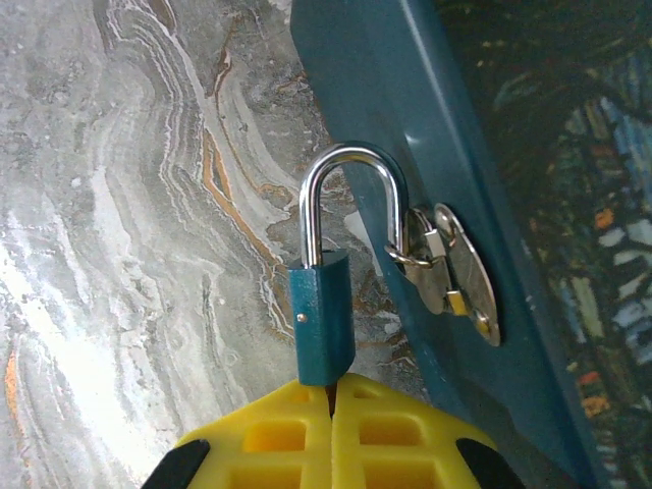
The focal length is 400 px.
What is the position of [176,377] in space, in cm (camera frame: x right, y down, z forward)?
(-4.4, 3.8, 11.5)

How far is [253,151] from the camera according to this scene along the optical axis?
11.9 centimetres

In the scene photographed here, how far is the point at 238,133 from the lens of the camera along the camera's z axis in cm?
11.9

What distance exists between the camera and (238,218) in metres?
0.12

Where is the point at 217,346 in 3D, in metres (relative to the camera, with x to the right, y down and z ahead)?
(-0.032, 0.030, 0.117)

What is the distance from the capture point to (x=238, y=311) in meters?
0.12

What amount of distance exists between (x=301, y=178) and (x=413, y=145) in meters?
0.06

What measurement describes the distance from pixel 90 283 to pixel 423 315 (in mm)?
93

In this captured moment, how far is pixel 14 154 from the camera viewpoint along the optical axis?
0.362 ft

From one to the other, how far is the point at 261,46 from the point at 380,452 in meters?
0.11

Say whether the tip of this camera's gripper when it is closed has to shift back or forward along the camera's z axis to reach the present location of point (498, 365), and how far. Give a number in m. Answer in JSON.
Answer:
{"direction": "back", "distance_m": 0.025}

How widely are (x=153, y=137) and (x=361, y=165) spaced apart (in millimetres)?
62

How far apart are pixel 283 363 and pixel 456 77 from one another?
94mm

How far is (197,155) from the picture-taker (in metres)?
0.12

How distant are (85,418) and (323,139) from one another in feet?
0.35

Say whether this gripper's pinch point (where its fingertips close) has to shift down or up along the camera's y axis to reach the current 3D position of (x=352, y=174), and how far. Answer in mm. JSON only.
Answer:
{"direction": "up", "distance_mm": 56}

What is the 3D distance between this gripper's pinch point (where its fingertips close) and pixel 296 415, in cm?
2.2

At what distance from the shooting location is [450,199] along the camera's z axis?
0.06 metres

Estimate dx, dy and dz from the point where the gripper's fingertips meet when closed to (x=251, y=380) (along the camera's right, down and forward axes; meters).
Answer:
(-0.024, 0.005, 0.024)

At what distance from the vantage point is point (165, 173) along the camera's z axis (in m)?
0.12

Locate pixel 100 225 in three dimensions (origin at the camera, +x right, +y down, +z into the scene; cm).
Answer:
(-6.5, -0.6, 11.3)

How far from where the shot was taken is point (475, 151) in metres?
0.05
